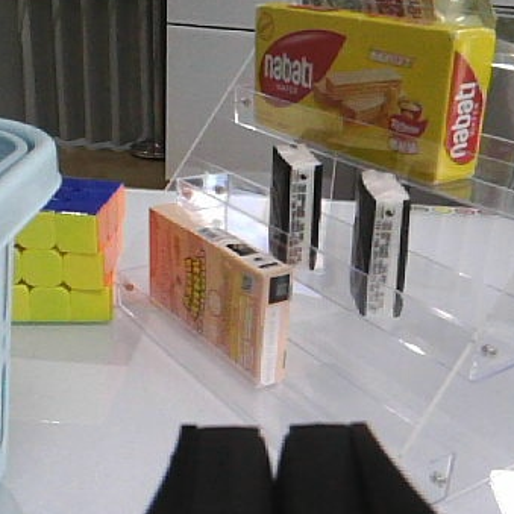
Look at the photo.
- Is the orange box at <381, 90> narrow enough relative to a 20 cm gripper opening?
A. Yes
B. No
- A
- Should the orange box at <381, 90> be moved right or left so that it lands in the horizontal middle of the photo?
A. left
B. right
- A
